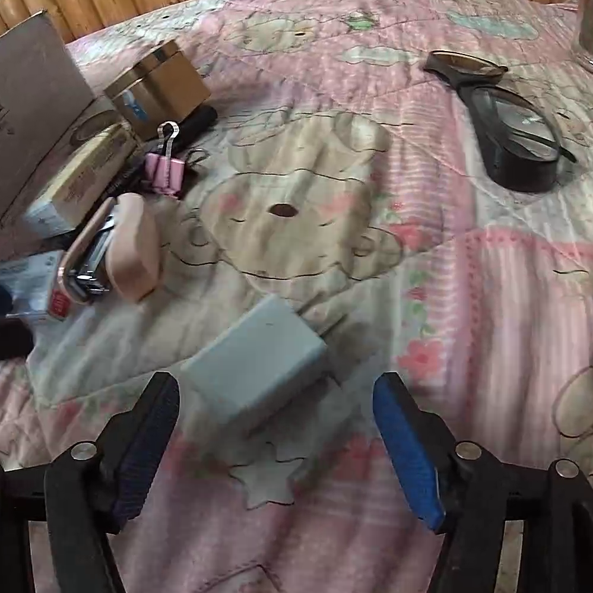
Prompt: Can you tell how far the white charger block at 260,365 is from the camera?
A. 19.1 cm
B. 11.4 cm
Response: B

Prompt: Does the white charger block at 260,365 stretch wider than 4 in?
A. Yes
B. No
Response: B

